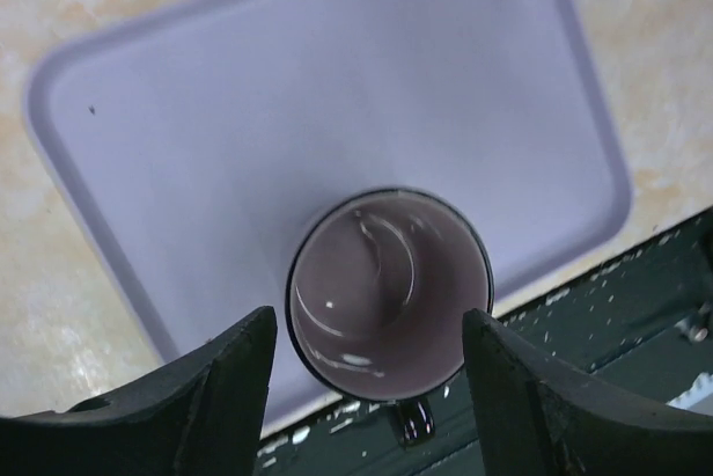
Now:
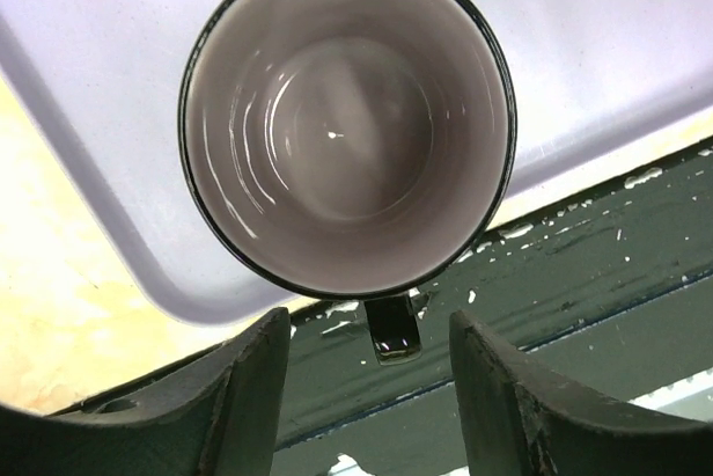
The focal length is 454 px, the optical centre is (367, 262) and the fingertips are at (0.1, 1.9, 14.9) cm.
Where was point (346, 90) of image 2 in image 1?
[356, 244]
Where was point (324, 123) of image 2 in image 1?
[339, 267]
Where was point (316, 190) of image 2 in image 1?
[334, 316]
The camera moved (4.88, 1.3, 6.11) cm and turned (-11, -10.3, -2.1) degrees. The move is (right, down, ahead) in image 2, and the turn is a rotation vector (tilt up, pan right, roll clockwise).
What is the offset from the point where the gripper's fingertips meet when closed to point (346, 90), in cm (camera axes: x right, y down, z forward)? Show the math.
In image 1: (356, 244)
Lens distortion: small
With the camera's turn undone = (356, 244) rotated by (11, 10.3, 2.1) degrees = (442, 155)
Disparity in x = 442 - 346 = 96 px
Pixels from centre = 442 - 367 = 75 px
Depth = (focal length * move right - pixels from centre * move ahead) / disparity = (454 * 4.88 - 75 * 6.11) / 96 = (2215.52 - 458.25) / 96 = 1757.27 / 96 = 18.3 cm
Right of the camera = (x - centre x) * depth / focal length = (346 - 367) * 18.3 / 454 = -0.8 cm
Down from the camera = (y - centre y) * depth / focal length = (90 - 262) * 18.3 / 454 = -6.9 cm
From the fingertips = (right, down, depth) - fingertips = (-0.8, -6.9, 18.3) - (0.1, 1.9, 14.9) = (-0.9, -8.8, 3.4) cm
Would the fingertips close on that exact spot? no
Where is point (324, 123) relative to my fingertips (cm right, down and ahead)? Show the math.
In image 1: (339, 267)
Lens distortion: small
With the camera's turn undone = (339, 267) rotated by (11, 10.3, 2.1) degrees = (423, 179)
Disparity in x = 423 - 324 = 99 px
Pixels from centre = 423 - 367 = 56 px
Depth = (focal length * move right - pixels from centre * move ahead) / disparity = (454 * 4.88 - 56 * 6.11) / 99 = (2215.52 - 342.16) / 99 = 1873.36 / 99 = 18.9 cm
Right of the camera = (x - centre x) * depth / focal length = (324 - 367) * 18.9 / 454 = -1.8 cm
Down from the camera = (y - centre y) * depth / focal length = (123 - 262) * 18.9 / 454 = -5.8 cm
From the fingertips = (right, down, depth) - fingertips = (-1.8, -5.8, 18.9) - (0.1, 1.9, 14.9) = (-1.9, -7.7, 4.0) cm
Would the fingertips close on that exact spot? no
